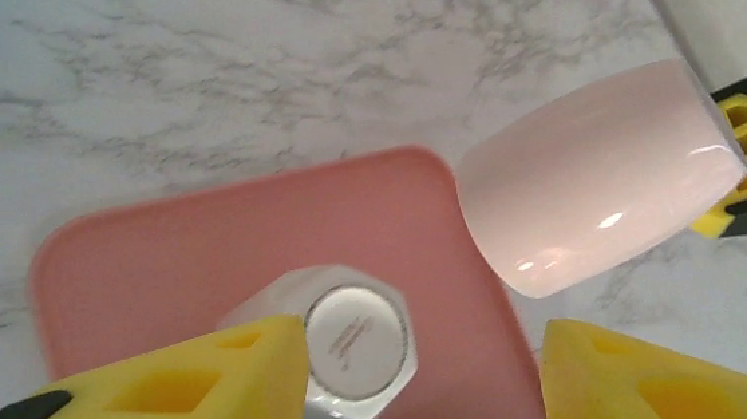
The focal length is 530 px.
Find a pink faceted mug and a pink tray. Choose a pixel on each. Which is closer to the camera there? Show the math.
Pink faceted mug: at (605, 170), depth ≈ 19.8 cm
Pink tray: at (133, 280), depth ≈ 27.5 cm
Compare the depths: 19.8 < 27.5
Closer to the camera: pink faceted mug
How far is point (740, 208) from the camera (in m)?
0.230
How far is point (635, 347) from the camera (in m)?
0.078
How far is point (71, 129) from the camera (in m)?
0.292
